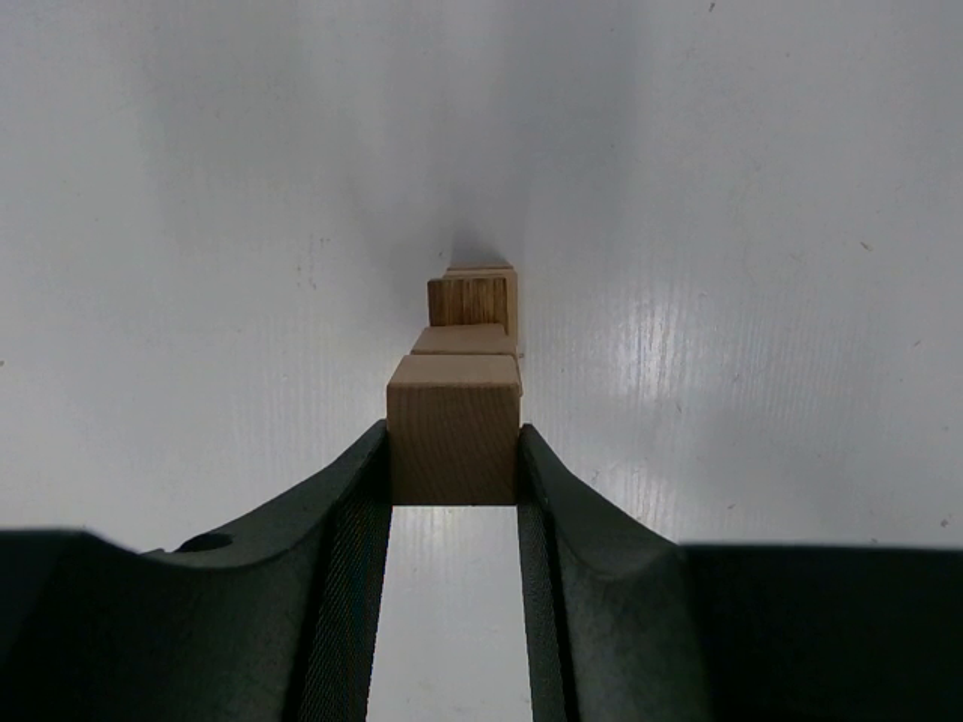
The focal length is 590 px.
> gap between jaw tips and the plain wooden cube @ (453, 405)? A rough figure will do.
2 cm
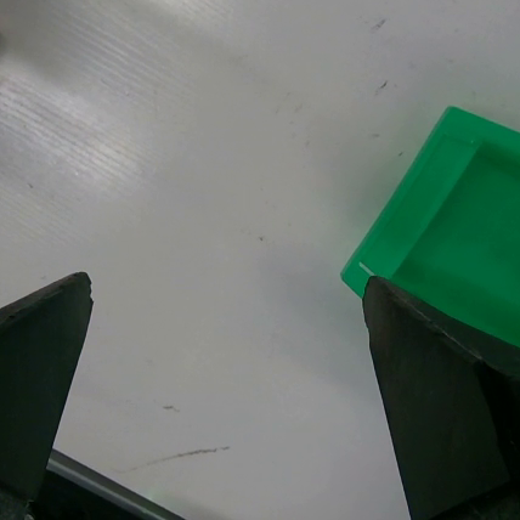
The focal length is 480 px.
> gap between jaw tips and the glossy green plastic bin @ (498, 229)?
A) 23 cm B) 45 cm C) 6 cm D) 12 cm
A) 23 cm
